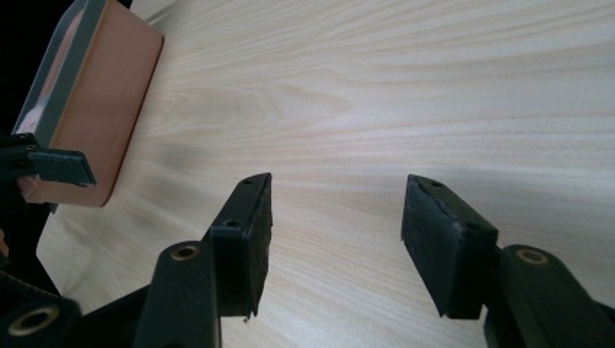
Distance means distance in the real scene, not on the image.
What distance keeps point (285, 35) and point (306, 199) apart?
0.139 meters

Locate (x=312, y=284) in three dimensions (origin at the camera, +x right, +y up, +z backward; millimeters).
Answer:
(3, -58, -164)

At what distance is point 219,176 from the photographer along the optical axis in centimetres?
24.8

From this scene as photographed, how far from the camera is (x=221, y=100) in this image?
0.917 ft

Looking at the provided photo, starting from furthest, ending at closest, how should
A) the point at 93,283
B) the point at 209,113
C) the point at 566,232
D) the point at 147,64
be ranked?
the point at 147,64 → the point at 93,283 → the point at 209,113 → the point at 566,232

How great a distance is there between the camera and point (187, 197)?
0.885 ft

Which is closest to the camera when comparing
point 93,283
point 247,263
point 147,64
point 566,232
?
point 247,263

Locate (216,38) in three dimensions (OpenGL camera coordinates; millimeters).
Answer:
(-93, 140, -323)

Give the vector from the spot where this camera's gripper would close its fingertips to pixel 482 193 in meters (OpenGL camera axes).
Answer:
(0.061, -0.001, -0.013)

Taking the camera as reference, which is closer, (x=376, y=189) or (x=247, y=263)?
(x=247, y=263)

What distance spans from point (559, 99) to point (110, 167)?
0.424 m

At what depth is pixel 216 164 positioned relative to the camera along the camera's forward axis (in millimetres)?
255

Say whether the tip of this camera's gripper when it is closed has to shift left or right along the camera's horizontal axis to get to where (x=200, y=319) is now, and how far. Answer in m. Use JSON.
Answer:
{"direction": "left", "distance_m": 0.026}

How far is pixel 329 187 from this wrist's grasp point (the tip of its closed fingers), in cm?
6.3

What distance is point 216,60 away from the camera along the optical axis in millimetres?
308

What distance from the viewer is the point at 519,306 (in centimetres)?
5.3

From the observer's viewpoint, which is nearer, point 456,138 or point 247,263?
point 247,263

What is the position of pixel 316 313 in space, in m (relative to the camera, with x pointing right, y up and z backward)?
(0.005, -0.070, -0.158)

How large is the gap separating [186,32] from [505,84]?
0.365 metres

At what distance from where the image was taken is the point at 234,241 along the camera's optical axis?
7.1 centimetres

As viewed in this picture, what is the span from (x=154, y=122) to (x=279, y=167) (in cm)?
23.1

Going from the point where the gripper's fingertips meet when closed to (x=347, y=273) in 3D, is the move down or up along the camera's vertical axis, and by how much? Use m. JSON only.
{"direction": "down", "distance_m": 0.042}

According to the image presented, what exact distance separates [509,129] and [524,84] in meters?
0.020

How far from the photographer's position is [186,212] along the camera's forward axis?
0.866 feet

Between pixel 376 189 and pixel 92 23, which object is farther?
pixel 92 23

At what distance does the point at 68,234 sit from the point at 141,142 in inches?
8.24

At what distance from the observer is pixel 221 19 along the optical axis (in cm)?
32.9
